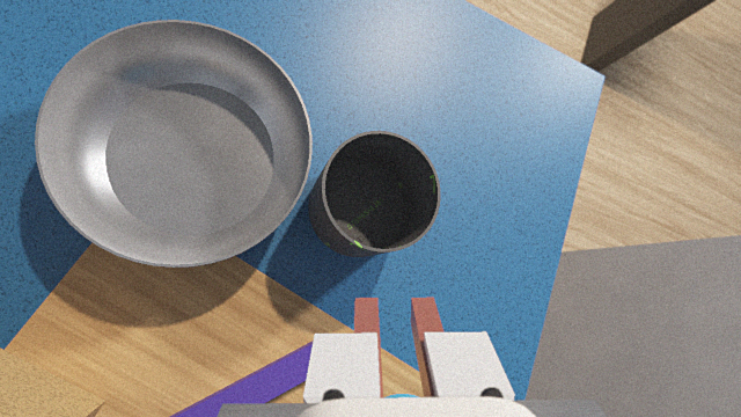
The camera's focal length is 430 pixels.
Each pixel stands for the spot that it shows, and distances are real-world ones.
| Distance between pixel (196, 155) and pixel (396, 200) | 4.8 inches |
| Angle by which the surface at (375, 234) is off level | 0 deg |
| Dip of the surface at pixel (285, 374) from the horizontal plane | 0 deg |
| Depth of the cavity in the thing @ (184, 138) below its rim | 1.4 inches |
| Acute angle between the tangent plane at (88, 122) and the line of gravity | 42 deg |
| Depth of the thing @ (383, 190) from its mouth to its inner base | 2.0 inches |
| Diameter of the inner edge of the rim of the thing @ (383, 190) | 2.3 inches |
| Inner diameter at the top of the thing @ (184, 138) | 4.9 inches |
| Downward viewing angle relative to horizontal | 72 deg |
